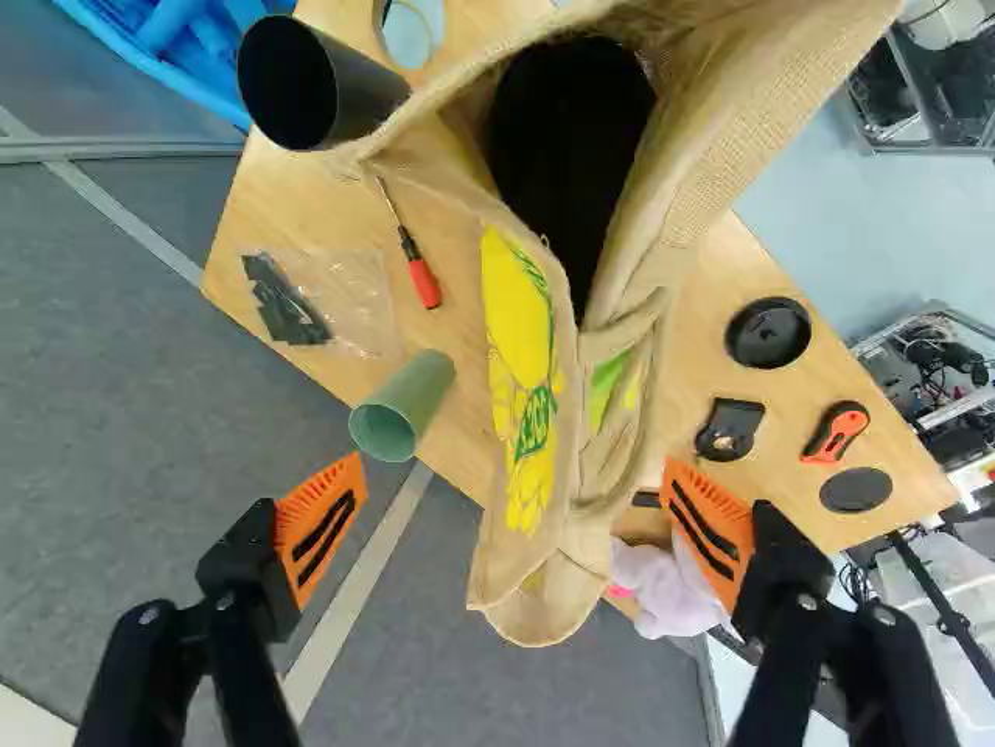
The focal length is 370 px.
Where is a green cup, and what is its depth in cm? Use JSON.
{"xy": [389, 424], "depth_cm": 51.2}
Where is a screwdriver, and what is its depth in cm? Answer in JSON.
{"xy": [426, 287], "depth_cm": 50.6}
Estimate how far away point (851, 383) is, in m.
0.474
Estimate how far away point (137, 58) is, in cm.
86.8
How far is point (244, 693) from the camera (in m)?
0.082
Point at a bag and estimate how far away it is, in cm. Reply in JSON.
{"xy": [740, 70], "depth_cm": 14.6}
